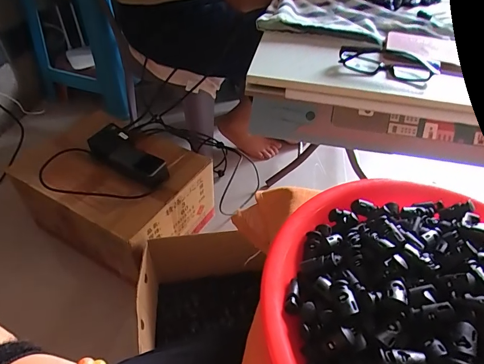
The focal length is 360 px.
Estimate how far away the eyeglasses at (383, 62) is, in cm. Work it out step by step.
Edge pixels: (338, 55), (439, 73)
Actual size ≈ 14.8 cm
Size in pixels = √((439 - 338)² + (73 - 55)²) = 103 px
Depth = focal length · actual size / size in pixels = 360 · 14.8 / 103 = 51.7 cm
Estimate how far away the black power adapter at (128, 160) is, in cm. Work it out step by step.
Edge pixels: (95, 132), (163, 183)
Actual size ≈ 18.8 cm
Size in pixels = √((163 - 95)² + (183 - 132)²) = 85 px
Depth = focal length · actual size / size in pixels = 360 · 18.8 / 85 = 79.6 cm
